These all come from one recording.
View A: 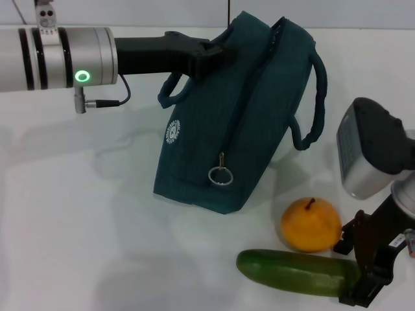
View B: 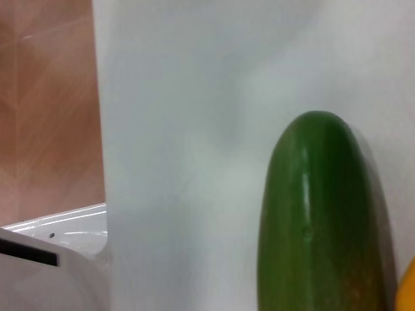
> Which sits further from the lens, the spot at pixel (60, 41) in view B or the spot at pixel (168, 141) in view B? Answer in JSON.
{"result": "spot at pixel (60, 41) in view B"}
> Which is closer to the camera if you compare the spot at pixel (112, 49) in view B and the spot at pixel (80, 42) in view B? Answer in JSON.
{"result": "spot at pixel (112, 49) in view B"}
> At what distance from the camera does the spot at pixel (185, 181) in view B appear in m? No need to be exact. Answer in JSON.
{"result_m": 0.29}
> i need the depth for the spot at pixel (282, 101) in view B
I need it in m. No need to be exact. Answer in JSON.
{"result_m": 0.27}
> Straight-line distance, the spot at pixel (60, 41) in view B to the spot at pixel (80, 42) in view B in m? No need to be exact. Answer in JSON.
{"result_m": 0.06}
